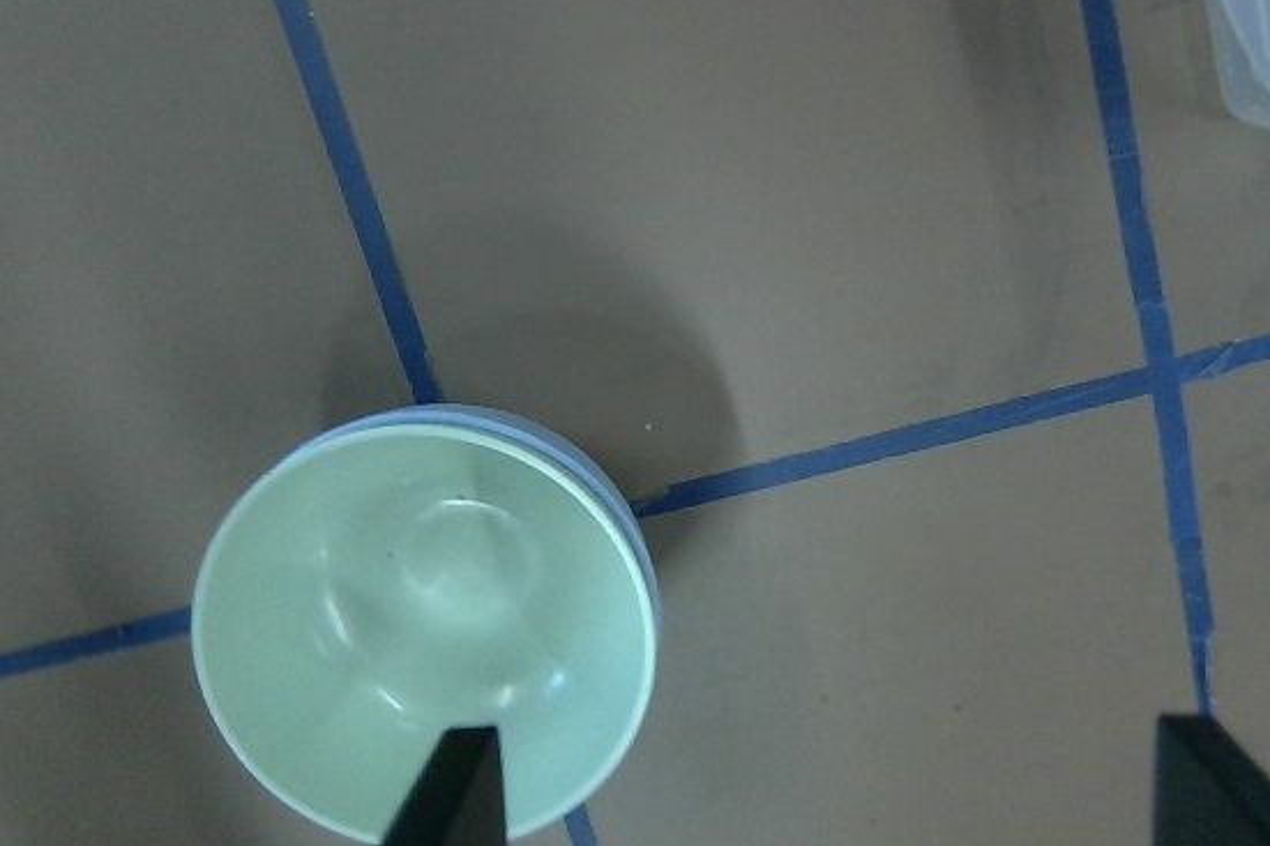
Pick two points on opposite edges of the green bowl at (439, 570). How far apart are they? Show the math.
Actual size ≈ 13.6 cm
Edges: (192, 631), (657, 616)
Size in the image = sqrt((657 - 192)^2 + (631 - 616)^2) = 465 px
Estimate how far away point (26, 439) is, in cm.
37.6
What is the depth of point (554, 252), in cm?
35.4
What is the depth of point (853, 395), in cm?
36.6
